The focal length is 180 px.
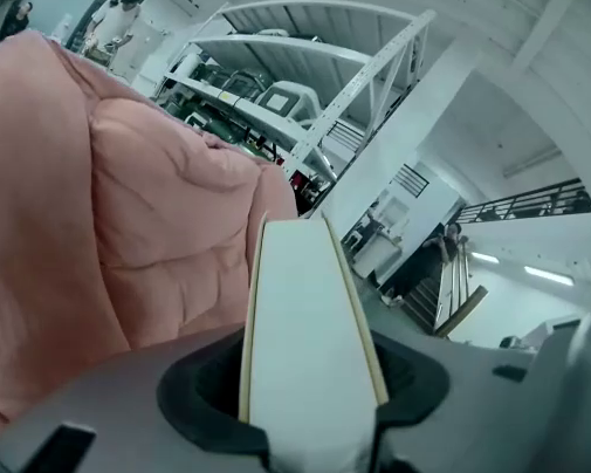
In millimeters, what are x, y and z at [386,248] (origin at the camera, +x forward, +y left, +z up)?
(2456, -1370, -187)

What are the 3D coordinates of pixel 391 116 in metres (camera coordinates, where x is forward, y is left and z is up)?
(0.852, -0.568, 0.723)

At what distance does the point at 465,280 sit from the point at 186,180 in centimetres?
440.7

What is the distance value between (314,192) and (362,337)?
5.621ft

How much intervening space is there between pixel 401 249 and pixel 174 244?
3.031 meters

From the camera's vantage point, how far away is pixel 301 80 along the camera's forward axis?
966 millimetres

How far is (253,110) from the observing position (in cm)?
68.1

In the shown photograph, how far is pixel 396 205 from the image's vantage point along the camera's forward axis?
5.860m

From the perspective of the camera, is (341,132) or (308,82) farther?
(341,132)

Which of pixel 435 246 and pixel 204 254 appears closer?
pixel 204 254

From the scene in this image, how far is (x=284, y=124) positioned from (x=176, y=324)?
714 mm

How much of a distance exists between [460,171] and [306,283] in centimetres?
776.1

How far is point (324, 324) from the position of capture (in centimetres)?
7.6

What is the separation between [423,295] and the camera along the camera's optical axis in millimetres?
2890

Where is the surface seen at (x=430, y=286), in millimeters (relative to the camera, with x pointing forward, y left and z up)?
(3113, -2856, -1071)

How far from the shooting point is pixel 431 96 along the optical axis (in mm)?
777

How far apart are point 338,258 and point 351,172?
39.13 inches

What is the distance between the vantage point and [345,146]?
6767 millimetres

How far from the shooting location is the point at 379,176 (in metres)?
0.986

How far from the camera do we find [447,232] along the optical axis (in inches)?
78.80

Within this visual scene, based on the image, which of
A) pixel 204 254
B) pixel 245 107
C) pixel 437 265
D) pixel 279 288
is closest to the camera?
pixel 279 288

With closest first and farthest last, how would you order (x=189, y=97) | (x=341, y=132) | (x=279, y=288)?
(x=279, y=288) → (x=189, y=97) → (x=341, y=132)
